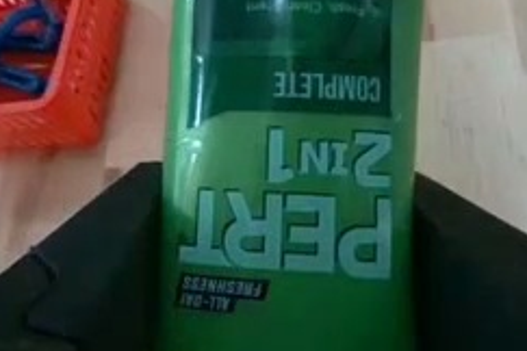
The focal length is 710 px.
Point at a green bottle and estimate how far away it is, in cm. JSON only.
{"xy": [291, 48], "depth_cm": 8.6}
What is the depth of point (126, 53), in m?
0.342
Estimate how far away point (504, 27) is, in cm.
27.6
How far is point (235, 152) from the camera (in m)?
0.085
